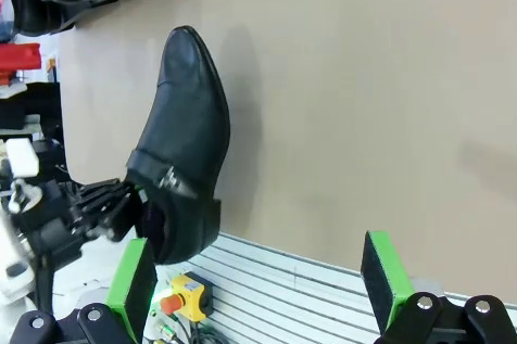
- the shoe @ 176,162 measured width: 9.9 centimetres.
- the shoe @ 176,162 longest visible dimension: 26.5 centimetres.
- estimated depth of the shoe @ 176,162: 41.6 centimetres.
